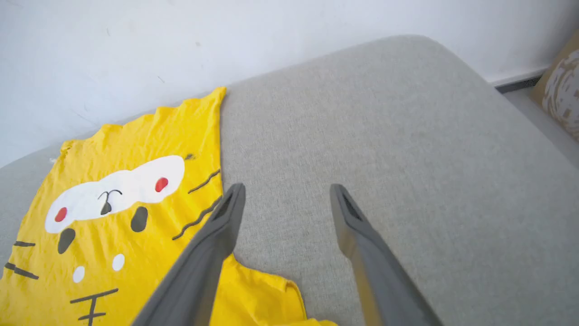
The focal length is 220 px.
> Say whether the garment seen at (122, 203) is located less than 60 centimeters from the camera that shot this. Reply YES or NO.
YES
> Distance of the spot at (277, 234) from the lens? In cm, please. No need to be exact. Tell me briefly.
Measured from the camera, the spot at (277, 234) is 22 centimeters away.
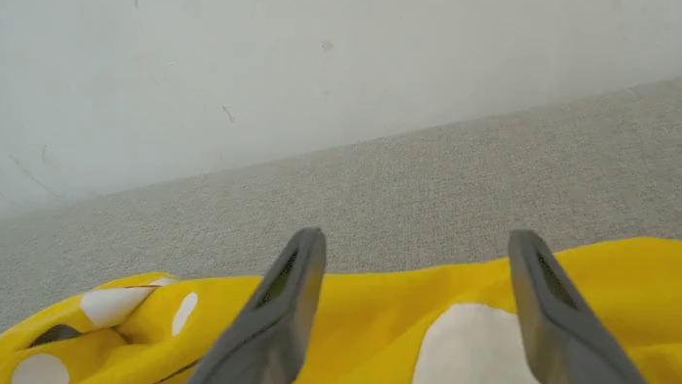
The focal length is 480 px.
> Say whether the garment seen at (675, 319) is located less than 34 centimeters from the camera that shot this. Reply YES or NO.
YES
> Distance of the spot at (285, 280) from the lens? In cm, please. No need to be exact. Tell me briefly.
Measured from the camera, the spot at (285, 280) is 9 centimeters away.
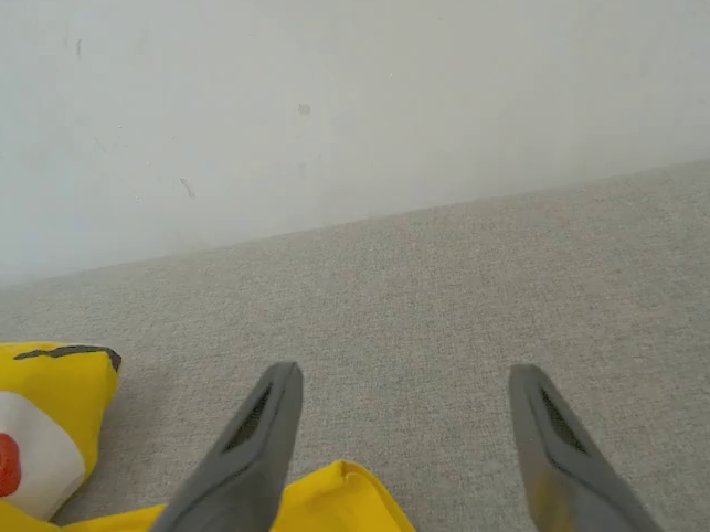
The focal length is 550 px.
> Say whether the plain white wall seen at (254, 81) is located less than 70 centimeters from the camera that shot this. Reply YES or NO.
YES
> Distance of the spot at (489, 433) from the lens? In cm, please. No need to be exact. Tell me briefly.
Measured from the camera, the spot at (489, 433) is 19 centimeters away.
